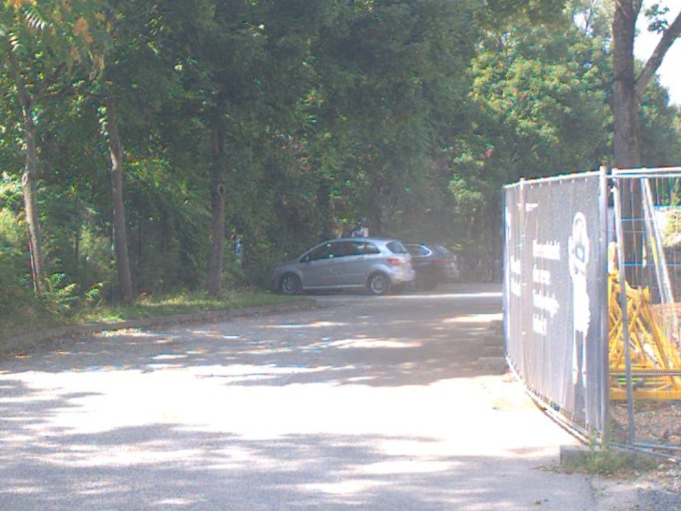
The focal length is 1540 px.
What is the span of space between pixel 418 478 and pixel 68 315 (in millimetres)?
15399

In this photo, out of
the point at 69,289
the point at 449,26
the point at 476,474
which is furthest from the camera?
the point at 449,26

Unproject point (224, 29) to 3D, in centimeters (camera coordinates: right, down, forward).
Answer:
(-211, -392, 2795)

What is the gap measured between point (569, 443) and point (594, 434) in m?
0.38

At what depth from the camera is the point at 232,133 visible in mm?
30024

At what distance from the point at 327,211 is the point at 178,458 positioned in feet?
126

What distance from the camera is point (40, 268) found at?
935 inches

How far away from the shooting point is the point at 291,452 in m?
11.3

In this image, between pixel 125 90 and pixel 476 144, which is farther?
pixel 476 144

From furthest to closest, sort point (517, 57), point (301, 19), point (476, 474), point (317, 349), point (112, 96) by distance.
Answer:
point (517, 57) → point (301, 19) → point (112, 96) → point (317, 349) → point (476, 474)

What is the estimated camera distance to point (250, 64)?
32444mm

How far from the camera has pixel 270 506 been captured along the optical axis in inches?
354

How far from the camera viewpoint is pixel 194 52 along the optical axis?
27.4m

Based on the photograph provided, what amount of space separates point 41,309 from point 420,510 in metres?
14.9

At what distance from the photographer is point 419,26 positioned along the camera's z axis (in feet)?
103

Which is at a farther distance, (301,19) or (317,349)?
(301,19)

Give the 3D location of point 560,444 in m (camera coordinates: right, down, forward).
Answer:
(1.65, 1.35, 11.57)

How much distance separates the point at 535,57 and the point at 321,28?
39.4m

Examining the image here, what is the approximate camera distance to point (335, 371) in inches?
694

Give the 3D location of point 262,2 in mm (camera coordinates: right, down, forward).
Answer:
(-1678, -5225, 33196)

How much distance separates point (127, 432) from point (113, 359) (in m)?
6.68

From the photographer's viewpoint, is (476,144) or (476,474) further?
(476,144)

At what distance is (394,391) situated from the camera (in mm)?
15537
